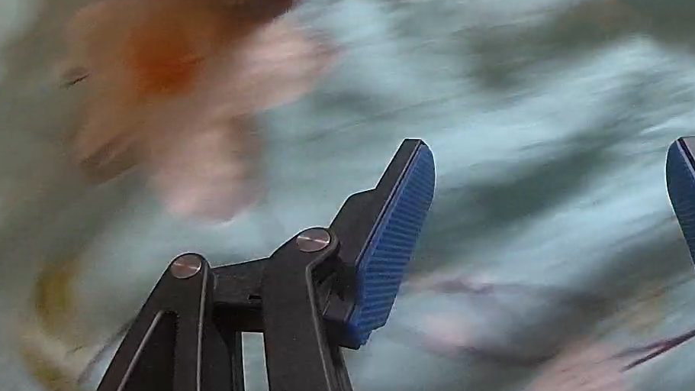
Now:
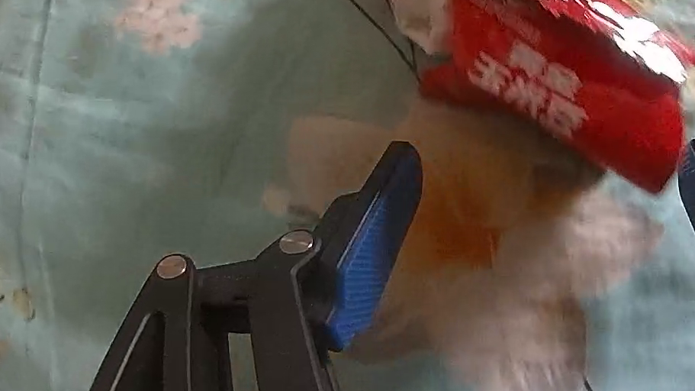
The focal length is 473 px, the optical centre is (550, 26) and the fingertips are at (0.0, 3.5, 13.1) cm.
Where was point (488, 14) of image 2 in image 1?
out of view
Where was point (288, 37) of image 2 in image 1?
out of view
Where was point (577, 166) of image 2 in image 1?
[266, 3]
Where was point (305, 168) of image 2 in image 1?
[78, 42]
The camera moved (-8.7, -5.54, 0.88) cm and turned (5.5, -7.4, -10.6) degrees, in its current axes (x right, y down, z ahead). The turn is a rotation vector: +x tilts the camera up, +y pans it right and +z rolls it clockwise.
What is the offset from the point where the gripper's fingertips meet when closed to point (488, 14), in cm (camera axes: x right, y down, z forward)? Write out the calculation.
Same point in image 1: out of view, so can't triangulate
Estimated depth ≈ 11.1 cm
Right of the camera = (x − centre x) × depth / focal length = (488 − 550) × 11.1 / 473 = -1.5 cm
Down from the camera = (y − centre y) × depth / focal length = (14 − 26) × 11.1 / 473 = -0.3 cm
From the fingertips = (right, down, depth) − fingertips = (-1.5, -0.3, 11.1) − (0.0, 3.5, 13.1) = (-1.5, -3.8, -2.0) cm
Between the fingers? no
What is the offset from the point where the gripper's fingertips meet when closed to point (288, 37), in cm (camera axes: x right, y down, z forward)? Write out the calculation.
Same point in image 1: out of view, so can't triangulate
Estimated depth ≈ 14.3 cm
Right of the camera ≈ -8.9 cm
Down from the camera ≈ 0.4 cm
From the fingertips = (right, down, depth) − fingertips = (-8.9, 0.4, 14.3) − (0.0, 3.5, 13.1) = (-8.9, -3.1, 1.2) cm
Between the fingers? no
